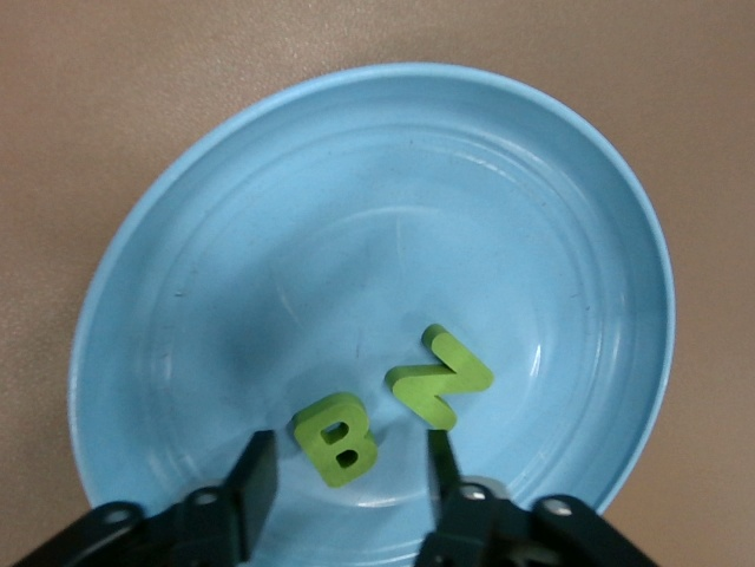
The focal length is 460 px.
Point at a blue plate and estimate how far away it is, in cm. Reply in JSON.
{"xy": [236, 236], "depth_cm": 13.8}
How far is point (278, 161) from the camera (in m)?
0.132
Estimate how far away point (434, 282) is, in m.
0.161
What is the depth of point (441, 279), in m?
0.161
